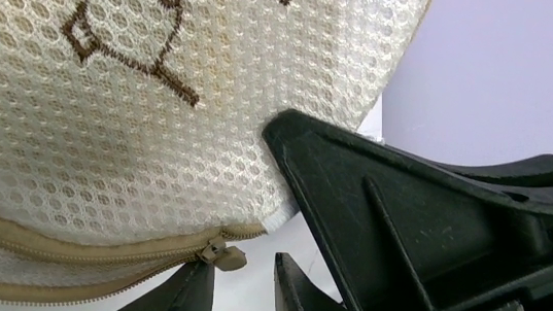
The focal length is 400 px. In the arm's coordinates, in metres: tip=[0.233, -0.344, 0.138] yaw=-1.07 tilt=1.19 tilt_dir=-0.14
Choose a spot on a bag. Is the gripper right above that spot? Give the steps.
Bag: pixel (108, 92)
Spot straight below the gripper: (243, 258)
Error right in the image ≈ -0.056 m
Error up in the image ≈ 0.050 m
Image right, in the arm's axes = (cos(yaw), sin(yaw)) = (cos(-1.07), sin(-1.07)) = (0.480, -0.877)
Image up, in the arm's axes = (-sin(yaw), cos(yaw)) = (0.877, 0.480)
Move = error right · image right + error up · image up = -0.056 · (0.480, -0.877) + 0.050 · (0.877, 0.480) = (0.017, 0.073) m
New position = tip + move = (0.233, -0.344) + (0.017, 0.073) = (0.250, -0.271) m
Length of the move = √(0.017² + 0.073²) = 0.075 m
Lined up (within 0.02 m)? 0.075 ≥ 0.02, so no
